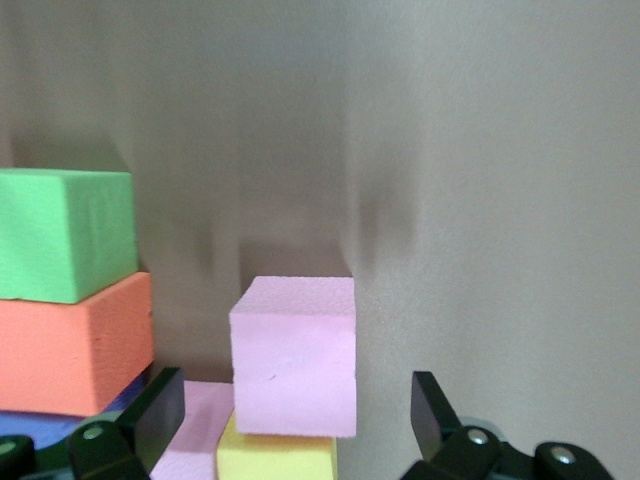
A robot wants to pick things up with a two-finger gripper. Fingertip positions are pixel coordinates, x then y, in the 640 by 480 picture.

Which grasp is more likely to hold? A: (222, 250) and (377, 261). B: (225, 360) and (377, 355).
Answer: B

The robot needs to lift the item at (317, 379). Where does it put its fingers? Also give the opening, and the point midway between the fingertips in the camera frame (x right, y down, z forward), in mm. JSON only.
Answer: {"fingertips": [[227, 342], [375, 345]], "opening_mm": 74, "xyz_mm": [-11, 50, 192]}

